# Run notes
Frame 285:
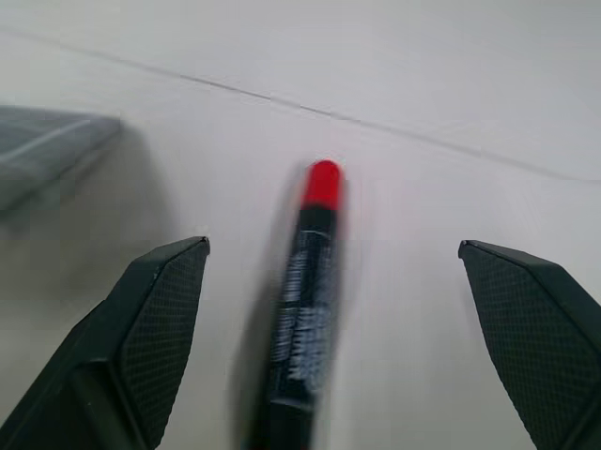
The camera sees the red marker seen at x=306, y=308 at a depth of 12.0 centimetres.
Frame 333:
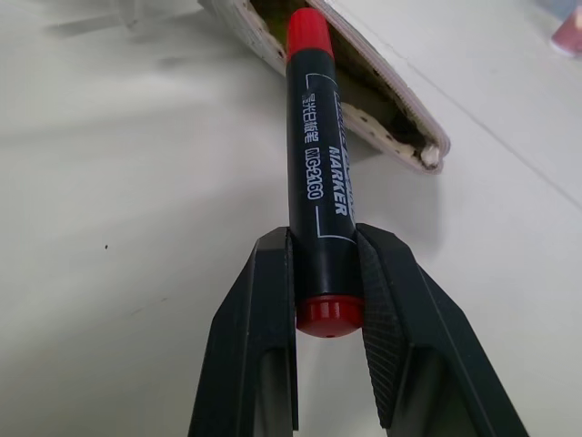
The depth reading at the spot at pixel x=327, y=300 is 7.9 centimetres.
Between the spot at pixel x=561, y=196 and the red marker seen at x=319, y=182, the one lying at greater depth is the spot at pixel x=561, y=196.
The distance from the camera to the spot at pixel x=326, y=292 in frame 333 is 7.9 centimetres.
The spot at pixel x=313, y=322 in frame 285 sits 11.7 centimetres from the camera.
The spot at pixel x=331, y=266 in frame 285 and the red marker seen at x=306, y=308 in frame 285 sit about 2.2 centimetres from each other.
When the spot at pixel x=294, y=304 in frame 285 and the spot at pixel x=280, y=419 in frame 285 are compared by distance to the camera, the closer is the spot at pixel x=280, y=419 in frame 285.
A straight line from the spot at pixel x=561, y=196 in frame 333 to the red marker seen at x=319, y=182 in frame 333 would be 26.3 centimetres long.
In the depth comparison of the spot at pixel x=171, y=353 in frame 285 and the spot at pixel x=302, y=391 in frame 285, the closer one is the spot at pixel x=171, y=353 in frame 285.
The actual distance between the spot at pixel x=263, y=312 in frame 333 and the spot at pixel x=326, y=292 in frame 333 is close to 2.0 centimetres.
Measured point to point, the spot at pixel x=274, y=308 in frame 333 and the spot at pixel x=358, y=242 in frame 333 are 3.3 centimetres apart.
